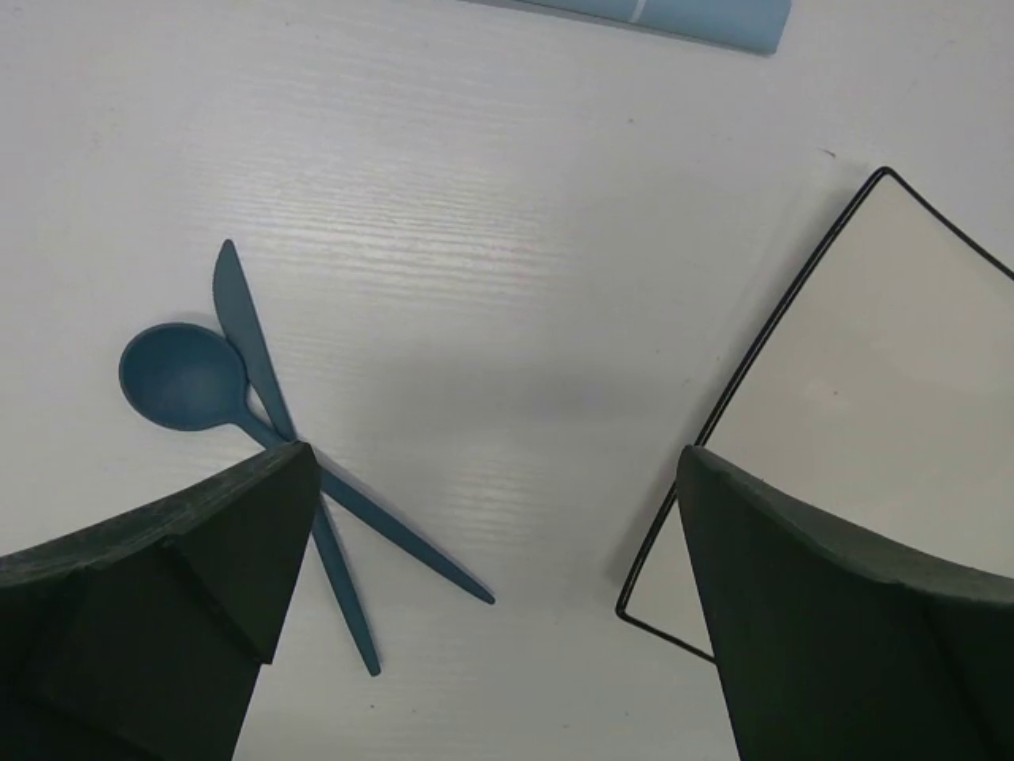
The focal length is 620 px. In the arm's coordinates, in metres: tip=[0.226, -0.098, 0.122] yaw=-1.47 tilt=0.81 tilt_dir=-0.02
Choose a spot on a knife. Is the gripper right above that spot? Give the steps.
Knife: pixel (233, 302)
Where the gripper would land: (470, 402)
Error right in the picture ≈ -0.094 m
Error up in the picture ≈ 0.041 m
Picture right, in the arm's axes = (cos(yaw), sin(yaw)) = (cos(-1.47), sin(-1.47)) = (0.101, -0.995)
Picture up, in the arm's axes = (-sin(yaw), cos(yaw)) = (0.995, 0.101)
Move = error right × picture right + error up × picture up = -0.094 × (0.101, -0.995) + 0.041 × (0.995, 0.101) = (0.031, 0.098) m
New position = tip + move = (0.226, -0.098) + (0.031, 0.098) = (0.257, 0.000) m
Distance to move = √(0.031² + 0.098²) = 0.103 m
Lined up (within 0.02 m)? 0.103 ≥ 0.02, so no
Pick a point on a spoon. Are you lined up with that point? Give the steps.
Spoon: pixel (184, 381)
Where the gripper would land: (470, 402)
Error right in the picture ≈ -0.111 m
Error up in the picture ≈ 0.010 m
Picture right, in the arm's axes = (cos(yaw), sin(yaw)) = (cos(-1.47), sin(-1.47)) = (0.101, -0.995)
Picture up, in the arm's axes = (-sin(yaw), cos(yaw)) = (0.995, 0.101)
Move = error right × picture right + error up × picture up = -0.111 × (0.101, -0.995) + 0.010 × (0.995, 0.101) = (-0.001, 0.111) m
New position = tip + move = (0.226, -0.098) + (-0.001, 0.111) = (0.225, 0.013) m
Distance to move = √((-0.001)² + 0.111²) = 0.111 m
Lined up (within 0.02 m)? 0.111 ≥ 0.02, so no
